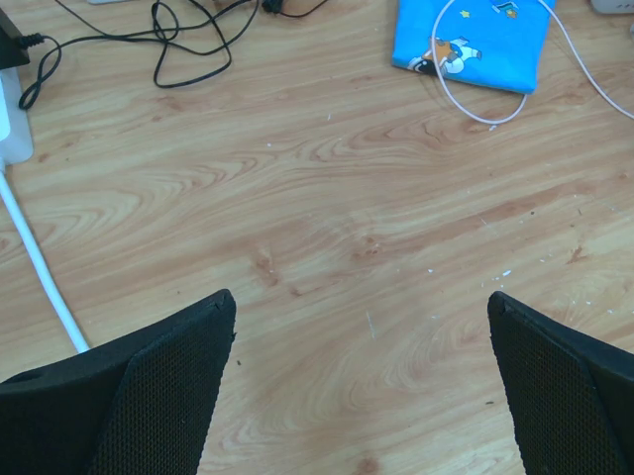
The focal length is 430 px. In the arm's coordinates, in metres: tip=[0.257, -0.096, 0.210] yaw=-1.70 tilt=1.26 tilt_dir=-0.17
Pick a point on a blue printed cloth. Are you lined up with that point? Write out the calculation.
Blue printed cloth: at (490, 30)
Going straight down, the gripper lands at: (327, 361)
Error right in the image ≈ 0.152 m
Error up in the image ≈ 0.335 m
Image right, in the arm's axes = (cos(yaw), sin(yaw)) = (cos(-1.70), sin(-1.70)) = (-0.129, -0.992)
Image up, in the arm's axes = (-sin(yaw), cos(yaw)) = (0.992, -0.129)
Move = error right · image right + error up · image up = 0.152 · (-0.129, -0.992) + 0.335 · (0.992, -0.129) = (0.313, -0.194) m
New position = tip + move = (0.257, -0.096) + (0.313, -0.194) = (0.570, -0.290) m
Length of the move = √(0.313² + (-0.194)²) = 0.368 m
Lined up (within 0.02 m)? 0.368 ≥ 0.02, so no
